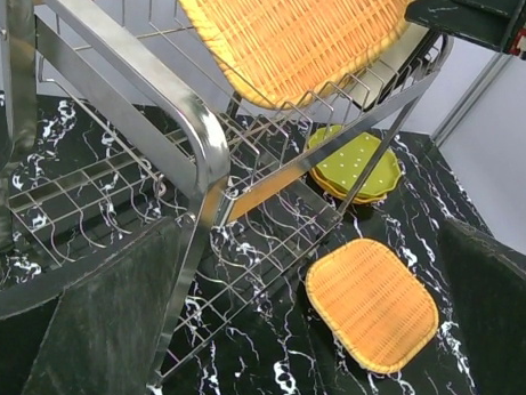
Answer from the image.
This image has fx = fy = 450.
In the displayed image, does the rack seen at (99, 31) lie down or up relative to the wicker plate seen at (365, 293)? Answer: up
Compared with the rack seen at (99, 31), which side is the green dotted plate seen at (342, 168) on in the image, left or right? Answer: right
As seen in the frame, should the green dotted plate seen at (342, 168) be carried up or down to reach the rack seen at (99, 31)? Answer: up
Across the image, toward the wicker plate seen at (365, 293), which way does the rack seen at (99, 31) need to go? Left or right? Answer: right
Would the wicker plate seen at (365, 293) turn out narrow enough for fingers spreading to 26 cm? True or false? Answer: true
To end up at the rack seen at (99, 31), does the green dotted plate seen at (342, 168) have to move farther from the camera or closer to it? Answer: closer
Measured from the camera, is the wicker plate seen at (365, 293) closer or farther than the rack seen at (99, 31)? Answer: farther
